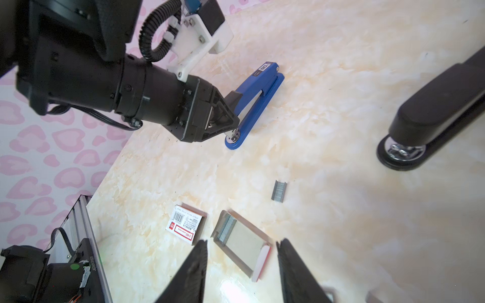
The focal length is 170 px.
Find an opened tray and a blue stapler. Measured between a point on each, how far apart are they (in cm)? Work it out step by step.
Opened tray: at (244, 243), depth ≈ 21.5 cm
Blue stapler: at (258, 94), depth ≈ 27.6 cm
Gap in the image plane ≈ 19.8 cm
Depth gap = 27.6 - 21.5 = 6.1 cm
Straight-line distance = √(gap in the image plane² + depth gap²) = √(19.8² + 6.1²) = 20.7 cm
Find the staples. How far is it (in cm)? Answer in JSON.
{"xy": [279, 191], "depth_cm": 22.0}
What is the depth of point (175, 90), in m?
0.181
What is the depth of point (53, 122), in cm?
49.5
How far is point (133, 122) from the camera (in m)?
0.172
